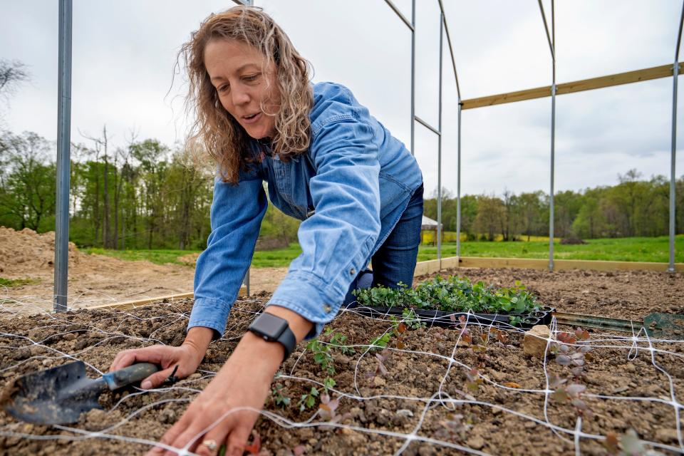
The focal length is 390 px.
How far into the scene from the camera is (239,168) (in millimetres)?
1402

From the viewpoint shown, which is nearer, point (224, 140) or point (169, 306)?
point (224, 140)

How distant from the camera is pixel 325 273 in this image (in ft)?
2.49

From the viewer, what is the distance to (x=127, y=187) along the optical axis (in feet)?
16.3

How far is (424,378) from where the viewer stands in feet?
3.32

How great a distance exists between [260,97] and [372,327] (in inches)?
37.0

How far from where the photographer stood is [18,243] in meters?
2.79

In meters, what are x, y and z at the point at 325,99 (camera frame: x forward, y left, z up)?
(1.27, 0.05, 0.41)

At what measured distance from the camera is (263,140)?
1411 mm

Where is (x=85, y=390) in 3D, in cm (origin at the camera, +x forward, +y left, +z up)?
(83, 54, -34)

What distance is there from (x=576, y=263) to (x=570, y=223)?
5575 millimetres

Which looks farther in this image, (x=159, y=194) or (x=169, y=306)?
(x=159, y=194)

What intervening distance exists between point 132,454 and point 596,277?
13.7ft

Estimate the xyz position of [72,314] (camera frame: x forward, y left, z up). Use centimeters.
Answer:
(166, 113, -36)

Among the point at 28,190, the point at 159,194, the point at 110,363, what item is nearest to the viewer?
the point at 110,363

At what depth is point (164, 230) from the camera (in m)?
5.80

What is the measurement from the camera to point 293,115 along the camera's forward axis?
3.76 ft

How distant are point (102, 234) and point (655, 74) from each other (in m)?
6.14

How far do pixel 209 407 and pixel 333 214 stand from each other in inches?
17.2

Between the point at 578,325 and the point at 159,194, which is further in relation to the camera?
the point at 159,194

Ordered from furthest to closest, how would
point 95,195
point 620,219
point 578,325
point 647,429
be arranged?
point 620,219 → point 95,195 → point 578,325 → point 647,429

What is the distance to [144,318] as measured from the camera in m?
1.55

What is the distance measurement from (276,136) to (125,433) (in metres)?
0.86
